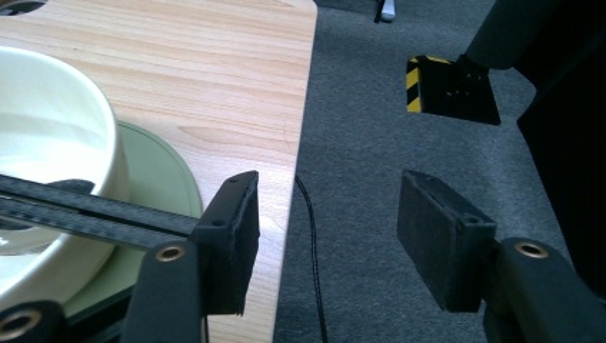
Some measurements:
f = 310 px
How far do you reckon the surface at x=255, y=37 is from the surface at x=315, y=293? ~68.2 cm
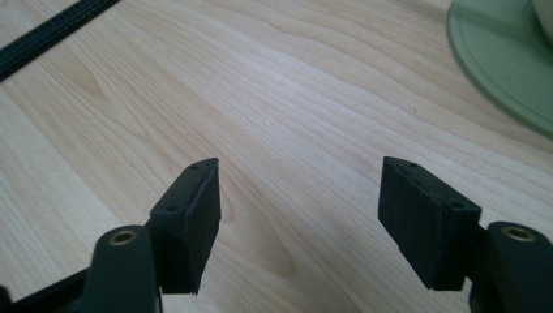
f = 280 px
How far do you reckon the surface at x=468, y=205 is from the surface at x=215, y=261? ~9.9 cm
